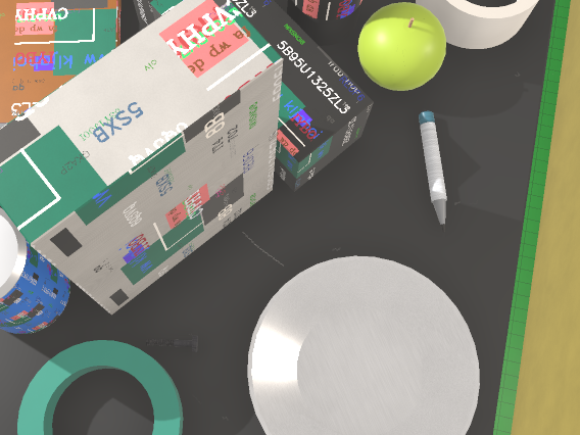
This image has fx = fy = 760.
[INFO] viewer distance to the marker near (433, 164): 0.592 m
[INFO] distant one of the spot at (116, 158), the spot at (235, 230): the spot at (235, 230)
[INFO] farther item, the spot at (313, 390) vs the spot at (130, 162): the spot at (313, 390)
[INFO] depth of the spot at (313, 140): 0.533 m
